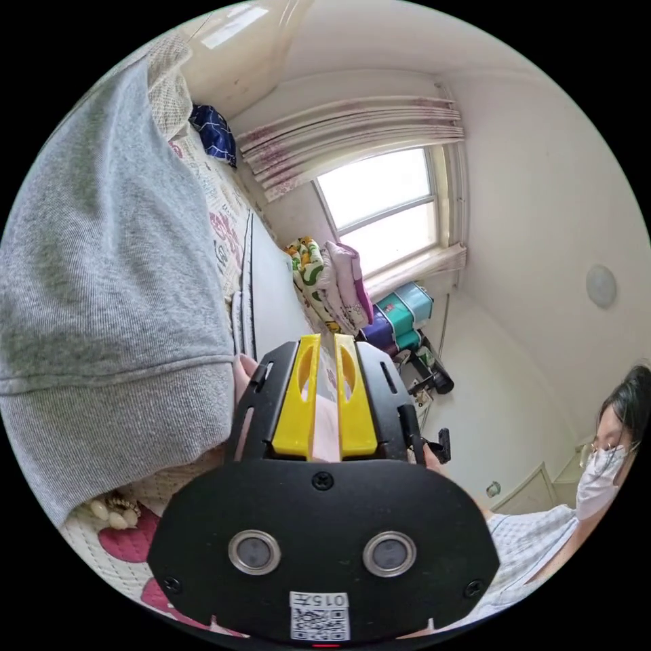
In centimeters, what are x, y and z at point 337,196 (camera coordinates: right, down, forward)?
(11.9, -162.6, 194.3)

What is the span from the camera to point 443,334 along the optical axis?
3098mm

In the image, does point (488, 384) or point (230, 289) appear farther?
point (488, 384)

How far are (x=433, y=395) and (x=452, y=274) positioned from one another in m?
2.181

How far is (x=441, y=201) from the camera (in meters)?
2.144

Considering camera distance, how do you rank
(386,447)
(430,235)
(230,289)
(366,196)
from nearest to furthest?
1. (386,447)
2. (230,289)
3. (366,196)
4. (430,235)

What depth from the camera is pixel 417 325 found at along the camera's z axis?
2716 mm

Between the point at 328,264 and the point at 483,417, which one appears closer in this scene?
the point at 328,264

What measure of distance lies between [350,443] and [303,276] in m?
1.551

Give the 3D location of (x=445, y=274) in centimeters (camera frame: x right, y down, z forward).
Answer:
(209.5, -102.2, 293.2)

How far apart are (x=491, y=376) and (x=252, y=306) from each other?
3.498 metres

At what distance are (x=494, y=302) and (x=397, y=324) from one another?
2009 millimetres

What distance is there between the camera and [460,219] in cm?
224.1

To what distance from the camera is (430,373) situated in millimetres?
2366

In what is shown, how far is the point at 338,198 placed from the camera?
1.965m

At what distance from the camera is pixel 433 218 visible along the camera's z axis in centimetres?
247.6

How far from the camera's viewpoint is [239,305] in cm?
45.3

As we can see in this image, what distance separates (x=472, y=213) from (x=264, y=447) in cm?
345.0

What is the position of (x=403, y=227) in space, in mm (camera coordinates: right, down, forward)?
(1156, -1586, 2501)

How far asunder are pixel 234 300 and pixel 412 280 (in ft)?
9.102

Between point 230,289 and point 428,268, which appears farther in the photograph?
point 428,268

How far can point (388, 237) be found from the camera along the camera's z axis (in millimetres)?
2548

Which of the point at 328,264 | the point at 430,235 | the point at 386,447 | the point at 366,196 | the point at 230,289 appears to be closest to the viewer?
the point at 386,447
